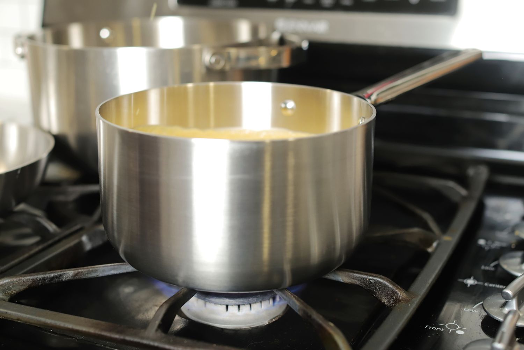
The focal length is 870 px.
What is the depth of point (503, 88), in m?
0.831
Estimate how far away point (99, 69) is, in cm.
72.7
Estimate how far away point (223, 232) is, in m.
0.537
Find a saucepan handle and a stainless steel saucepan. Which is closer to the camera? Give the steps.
Saucepan handle: at (418, 76), depth ≈ 70.8 cm
Stainless steel saucepan: at (243, 180), depth ≈ 52.6 cm
Compare the depths: 52.6 < 70.8
Closer to the camera: stainless steel saucepan
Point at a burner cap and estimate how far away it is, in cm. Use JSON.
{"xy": [234, 309], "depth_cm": 60.1}
